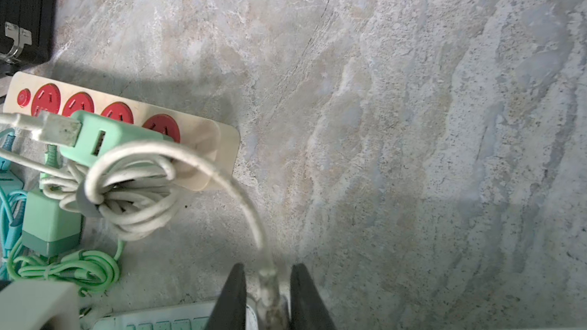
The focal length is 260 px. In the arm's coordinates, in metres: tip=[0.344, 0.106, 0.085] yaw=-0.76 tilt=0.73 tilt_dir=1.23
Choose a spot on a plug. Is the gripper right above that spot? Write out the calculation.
Plug: at (272, 318)
Spot straight below the gripper: (265, 278)
Error right in the picture ≈ 0.008 m
Error up in the picture ≈ -0.004 m
Picture right, in the arm's axes = (cos(yaw), sin(yaw)) = (cos(-0.76), sin(-0.76)) = (0.725, -0.689)
Picture up, in the arm's axes = (-sin(yaw), cos(yaw)) = (0.689, 0.725)
Move = error right × picture right + error up × picture up = 0.008 × (0.725, -0.689) + (-0.004) × (0.689, 0.725) = (0.003, -0.008) m
Goal = tip + move = (0.344, 0.106) + (0.003, -0.008) = (0.347, 0.098) m
Distance to move = √(0.003² + (-0.008)²) = 0.009 m
Lined up (within 0.02 m)? 0.009 < 0.02, so yes
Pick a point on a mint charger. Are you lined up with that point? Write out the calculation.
Mint charger: at (103, 138)
Spot straight below the gripper: (265, 278)
Error right in the picture ≈ -0.095 m
Error up in the picture ≈ 0.055 m
Picture right, in the arm's axes = (cos(yaw), sin(yaw)) = (cos(-0.76), sin(-0.76)) = (0.725, -0.689)
Picture up, in the arm's axes = (-sin(yaw), cos(yaw)) = (0.689, 0.725)
Move = error right × picture right + error up × picture up = -0.095 × (0.725, -0.689) + 0.055 × (0.689, 0.725) = (-0.031, 0.105) m
Goal = tip + move = (0.344, 0.106) + (-0.031, 0.105) = (0.313, 0.211) m
Distance to move = √((-0.031)² + 0.105²) = 0.109 m
Lined up (within 0.02 m)? 0.109 ≥ 0.02, so no
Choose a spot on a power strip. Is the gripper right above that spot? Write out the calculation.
Power strip: at (216, 141)
Spot straight below the gripper: (265, 278)
Error right in the picture ≈ -0.054 m
Error up in the picture ≈ 0.059 m
Picture right, in the arm's axes = (cos(yaw), sin(yaw)) = (cos(-0.76), sin(-0.76)) = (0.725, -0.689)
Picture up, in the arm's axes = (-sin(yaw), cos(yaw)) = (0.689, 0.725)
Move = error right × picture right + error up × picture up = -0.054 × (0.725, -0.689) + 0.059 × (0.689, 0.725) = (0.002, 0.080) m
Goal = tip + move = (0.344, 0.106) + (0.002, 0.080) = (0.346, 0.186) m
Distance to move = √(0.002² + 0.080²) = 0.080 m
Lined up (within 0.02 m)? 0.080 ≥ 0.02, so no
